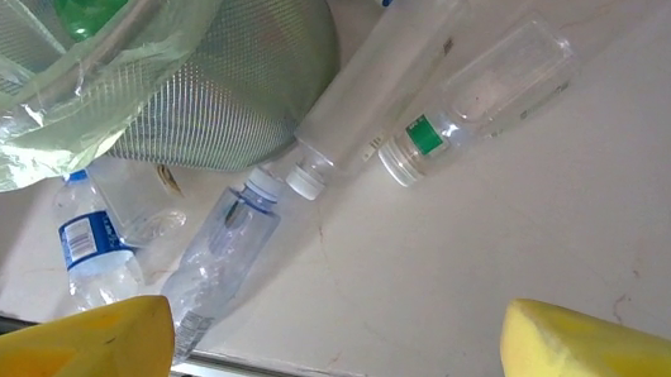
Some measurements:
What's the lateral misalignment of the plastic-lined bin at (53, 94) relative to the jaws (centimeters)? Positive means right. -11
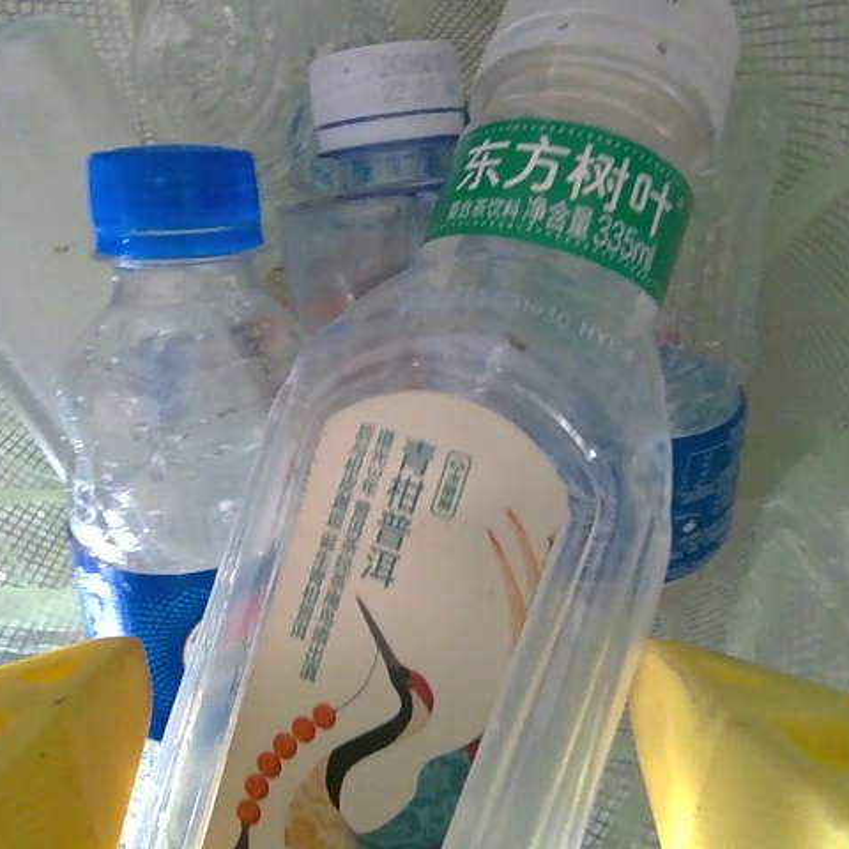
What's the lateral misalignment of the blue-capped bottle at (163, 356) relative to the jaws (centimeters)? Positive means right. -4
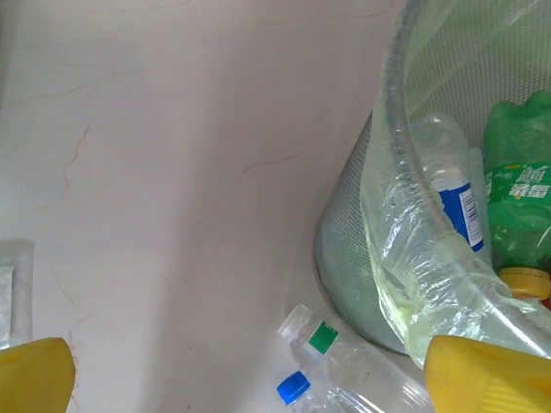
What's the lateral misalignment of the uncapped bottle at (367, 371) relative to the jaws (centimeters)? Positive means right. 11
